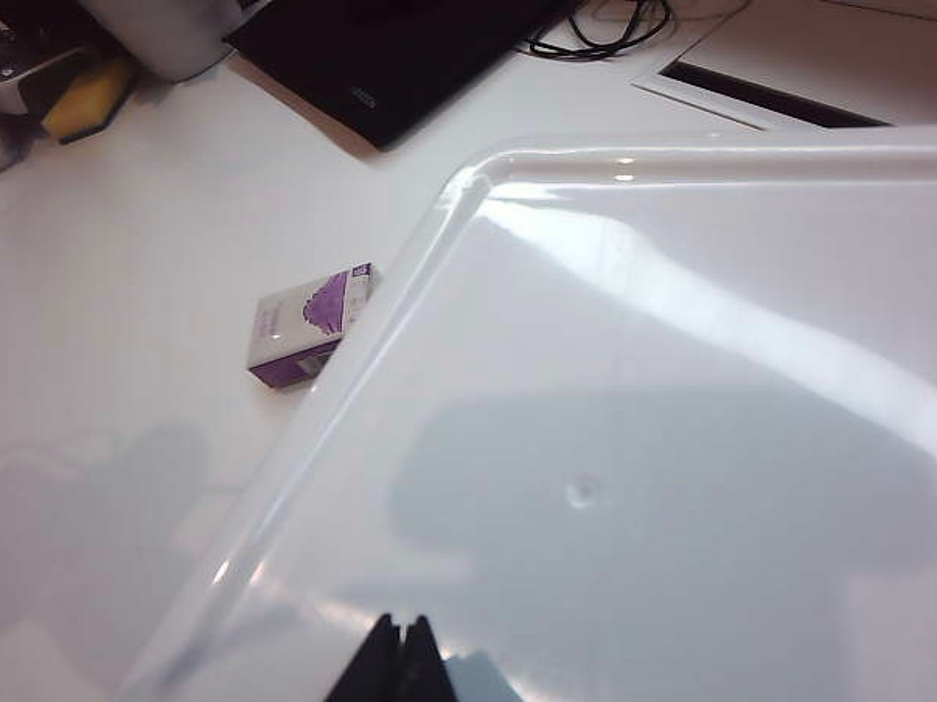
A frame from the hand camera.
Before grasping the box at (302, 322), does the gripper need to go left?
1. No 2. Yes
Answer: 2
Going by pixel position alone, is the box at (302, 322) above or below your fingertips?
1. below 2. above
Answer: 2
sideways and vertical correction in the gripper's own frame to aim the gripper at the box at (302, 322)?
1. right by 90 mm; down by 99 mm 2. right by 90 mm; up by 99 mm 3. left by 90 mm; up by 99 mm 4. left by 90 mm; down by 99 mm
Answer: 4
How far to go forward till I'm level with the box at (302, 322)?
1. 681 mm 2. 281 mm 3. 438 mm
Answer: 2
